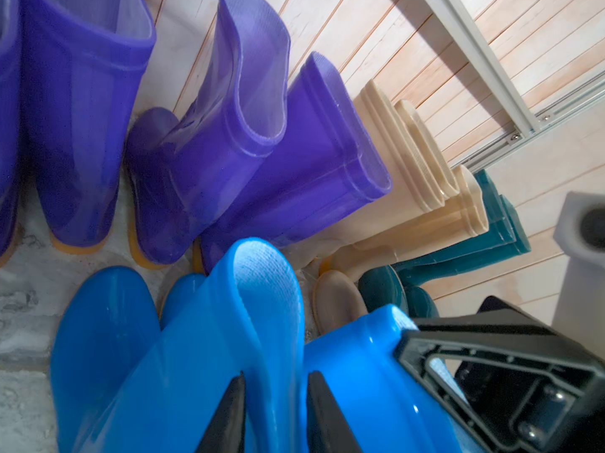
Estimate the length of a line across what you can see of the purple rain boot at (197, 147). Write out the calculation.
True size ≈ 28.2 cm
Edges: (131, 252), (280, 17)
Size in the image = √((280 − 131)² + (252 − 17)²) = 278 px
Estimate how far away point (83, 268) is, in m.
0.308
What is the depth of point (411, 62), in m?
0.490
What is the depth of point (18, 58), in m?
0.102
